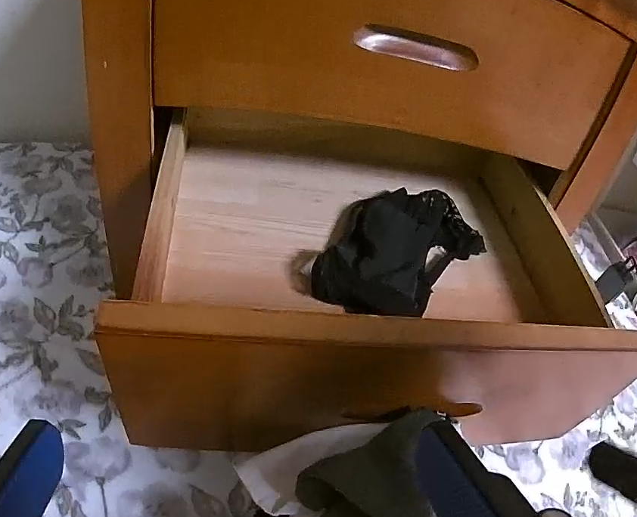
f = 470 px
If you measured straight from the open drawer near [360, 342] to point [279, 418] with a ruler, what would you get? 8.8 cm
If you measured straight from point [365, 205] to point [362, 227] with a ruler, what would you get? 4.1 cm
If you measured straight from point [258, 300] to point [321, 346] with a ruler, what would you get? 13.5 cm
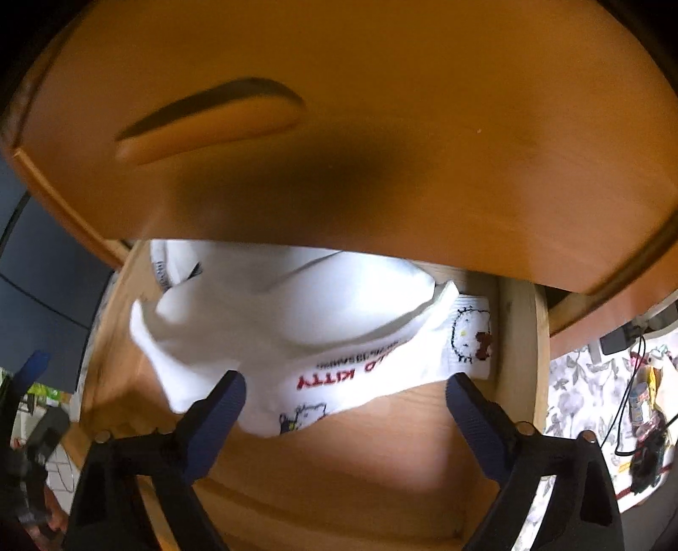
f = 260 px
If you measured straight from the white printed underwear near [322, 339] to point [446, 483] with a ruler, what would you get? 14.9 cm
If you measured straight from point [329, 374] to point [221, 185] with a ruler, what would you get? 11.5 cm
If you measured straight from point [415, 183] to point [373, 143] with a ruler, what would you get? 2.0 cm
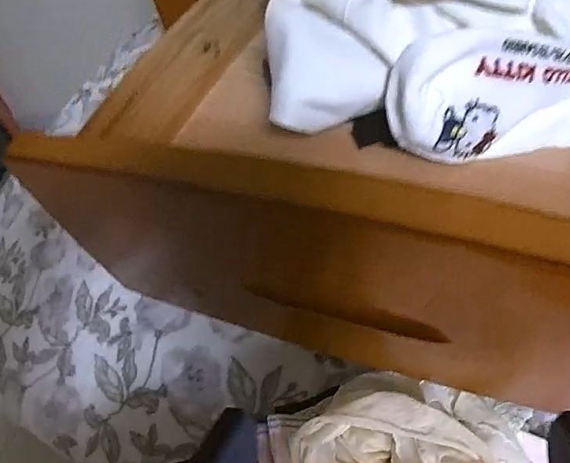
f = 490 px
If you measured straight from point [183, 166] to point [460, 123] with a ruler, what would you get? 15.0 cm
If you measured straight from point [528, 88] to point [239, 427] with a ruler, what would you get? 23.4 cm
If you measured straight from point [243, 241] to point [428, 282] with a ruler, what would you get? 7.4 cm
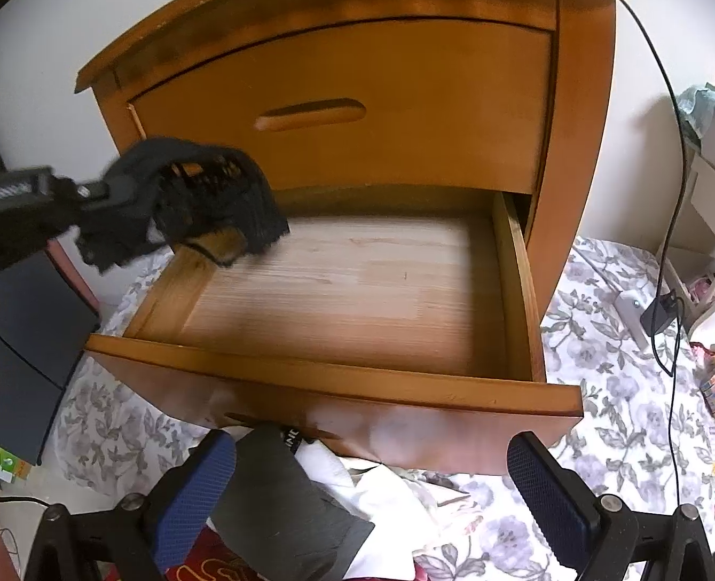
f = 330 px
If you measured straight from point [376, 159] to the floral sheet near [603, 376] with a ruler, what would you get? 44.1 cm
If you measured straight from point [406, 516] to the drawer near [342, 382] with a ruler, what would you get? 17.2 cm
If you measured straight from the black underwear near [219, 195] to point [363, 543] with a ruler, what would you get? 27.7 cm
